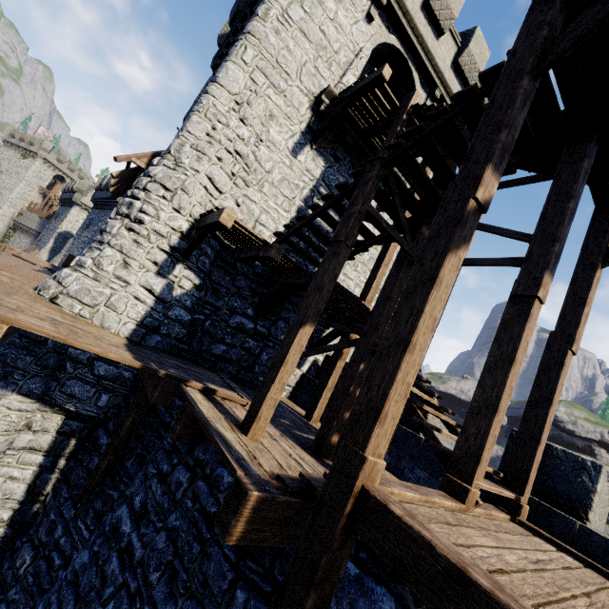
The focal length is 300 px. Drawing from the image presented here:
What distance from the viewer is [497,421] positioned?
12.4 feet

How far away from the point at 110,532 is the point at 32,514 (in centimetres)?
299

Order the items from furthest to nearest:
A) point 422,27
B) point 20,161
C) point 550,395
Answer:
point 20,161 > point 422,27 > point 550,395

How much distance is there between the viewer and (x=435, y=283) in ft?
9.08

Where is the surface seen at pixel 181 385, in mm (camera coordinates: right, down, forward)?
(-2172, 1434, 5367)

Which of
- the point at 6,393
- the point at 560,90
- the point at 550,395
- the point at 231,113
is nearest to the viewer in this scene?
the point at 560,90

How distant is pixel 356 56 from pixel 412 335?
11914 millimetres

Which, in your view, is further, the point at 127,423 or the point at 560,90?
the point at 127,423

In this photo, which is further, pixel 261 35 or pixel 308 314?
pixel 261 35

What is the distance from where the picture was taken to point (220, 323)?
874 centimetres

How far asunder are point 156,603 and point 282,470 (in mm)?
2030

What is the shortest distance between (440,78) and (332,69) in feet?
18.0

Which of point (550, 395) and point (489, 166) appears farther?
point (550, 395)

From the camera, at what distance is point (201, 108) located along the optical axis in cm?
819

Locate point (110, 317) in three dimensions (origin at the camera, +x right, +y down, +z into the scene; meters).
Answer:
(-4.33, 0.29, 6.82)

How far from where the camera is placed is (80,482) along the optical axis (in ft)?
19.9

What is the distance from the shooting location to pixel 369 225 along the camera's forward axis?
11.9 meters

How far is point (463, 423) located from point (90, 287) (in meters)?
7.67

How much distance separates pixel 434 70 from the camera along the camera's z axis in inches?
489

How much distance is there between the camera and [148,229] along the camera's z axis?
7289 mm

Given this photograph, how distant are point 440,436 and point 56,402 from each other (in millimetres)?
8761

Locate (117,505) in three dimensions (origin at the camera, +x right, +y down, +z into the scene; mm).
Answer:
(-3099, 3336, 5047)

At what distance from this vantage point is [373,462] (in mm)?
2484
